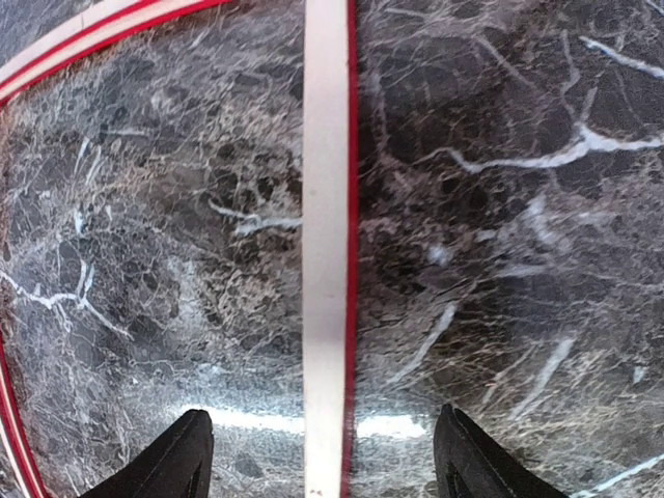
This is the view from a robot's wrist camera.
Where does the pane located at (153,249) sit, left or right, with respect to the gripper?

Left, I think.

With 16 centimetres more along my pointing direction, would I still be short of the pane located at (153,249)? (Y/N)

N

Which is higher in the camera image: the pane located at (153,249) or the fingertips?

In the camera image, the pane located at (153,249) appears higher than the fingertips.

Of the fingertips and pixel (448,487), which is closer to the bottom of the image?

Pixel (448,487) is closer to the bottom edge than the fingertips.

